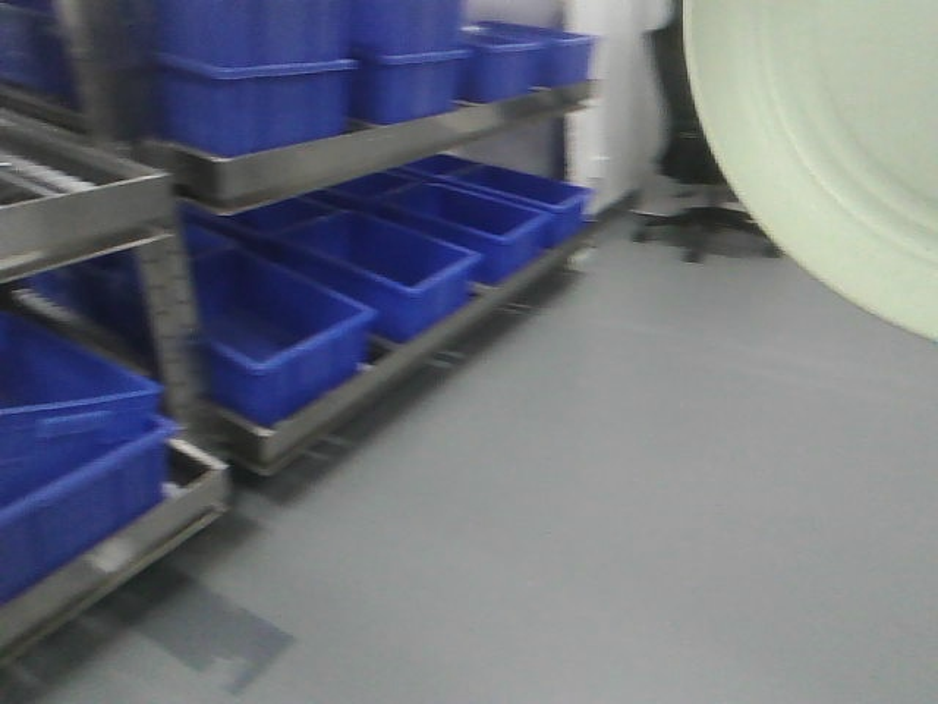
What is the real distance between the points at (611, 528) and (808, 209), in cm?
134.2
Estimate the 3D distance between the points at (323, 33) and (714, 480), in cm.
127.0
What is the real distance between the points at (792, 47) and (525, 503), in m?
1.41
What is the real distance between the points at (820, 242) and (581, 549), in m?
1.30
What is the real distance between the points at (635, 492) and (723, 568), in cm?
28.5
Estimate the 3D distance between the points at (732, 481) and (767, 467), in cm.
11.4
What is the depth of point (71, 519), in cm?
109.7
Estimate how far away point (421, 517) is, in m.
1.56
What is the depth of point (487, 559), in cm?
141.9
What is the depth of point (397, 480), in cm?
169.5
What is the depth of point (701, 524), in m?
1.49
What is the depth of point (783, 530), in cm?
147.8
